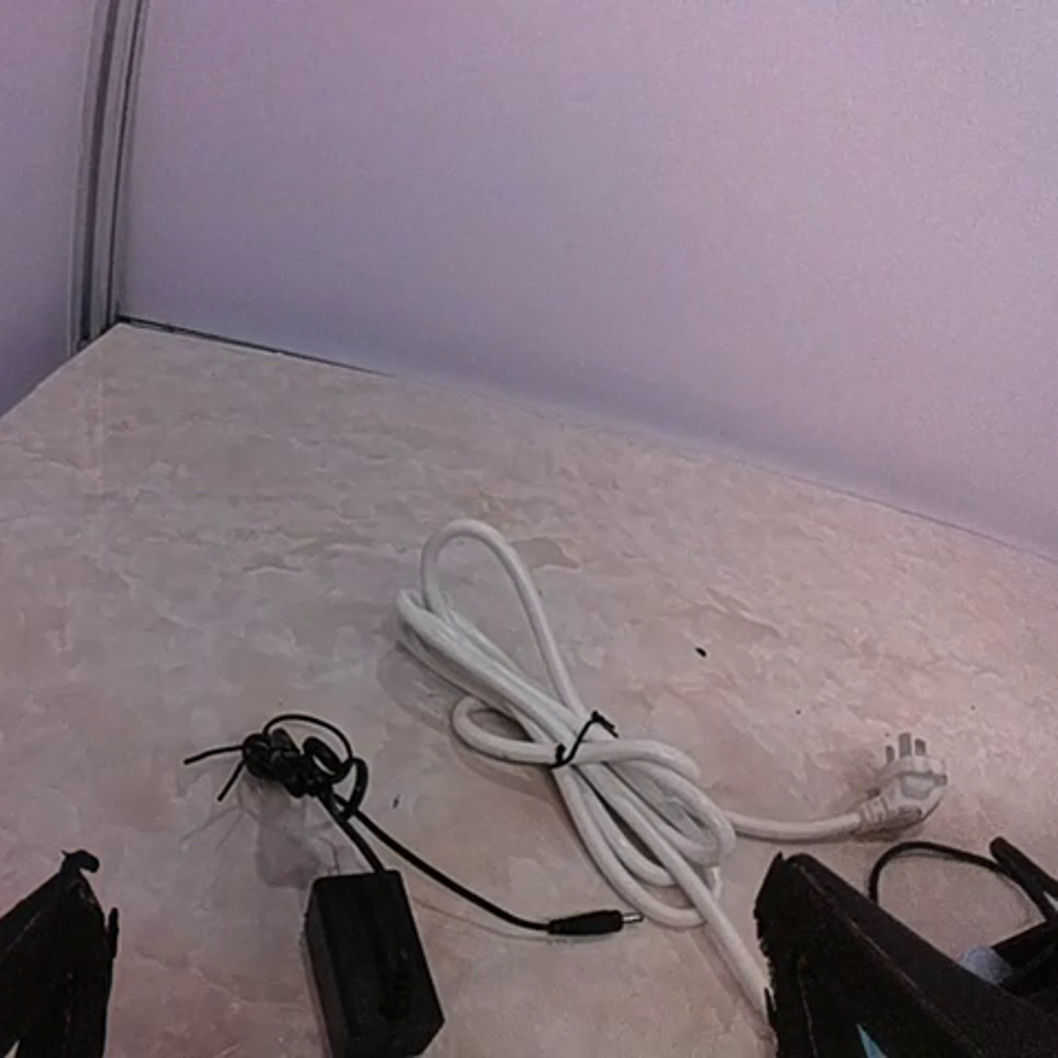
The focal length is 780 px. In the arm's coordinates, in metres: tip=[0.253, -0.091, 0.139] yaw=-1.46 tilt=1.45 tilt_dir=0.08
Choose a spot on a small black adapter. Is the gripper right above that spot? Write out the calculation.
Small black adapter: pixel (380, 1001)
Spot straight below the gripper: below the picture
Error right in the picture ≈ 0.011 m
Error up in the picture ≈ 0.029 m
Picture right, in the arm's axes = (cos(yaw), sin(yaw)) = (cos(-1.46), sin(-1.46)) = (0.111, -0.994)
Picture up, in the arm's axes = (-sin(yaw), cos(yaw)) = (0.994, 0.111)
Move = error right × picture right + error up × picture up = 0.011 × (0.111, -0.994) + 0.029 × (0.994, 0.111) = (0.030, -0.008) m
Target = tip + move = (0.253, -0.091) + (0.030, -0.008) = (0.283, -0.099) m
Length of the move = √(0.030² + (-0.008)²) = 0.031 m
Lined up (within 0.02 m)? 0.031 ≥ 0.02, so no
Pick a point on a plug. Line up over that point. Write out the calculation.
Plug: pixel (913, 781)
Spot straight below the gripper: below the picture
Error right in the picture ≈ 0.256 m
Error up in the picture ≈ 0.132 m
Picture right, in the arm's axes = (cos(yaw), sin(yaw)) = (cos(-1.46), sin(-1.46)) = (0.111, -0.994)
Picture up, in the arm's axes = (-sin(yaw), cos(yaw)) = (0.994, 0.111)
Move = error right × picture right + error up × picture up = 0.256 × (0.111, -0.994) + 0.132 × (0.994, 0.111) = (0.160, -0.240) m
Target = tip + move = (0.253, -0.091) + (0.160, -0.240) = (0.413, -0.331) m
Length of the move = √(0.160² + (-0.240)²) = 0.288 m
Lined up to begin with (within 0.02 m)? 0.288 ≥ 0.02, so no
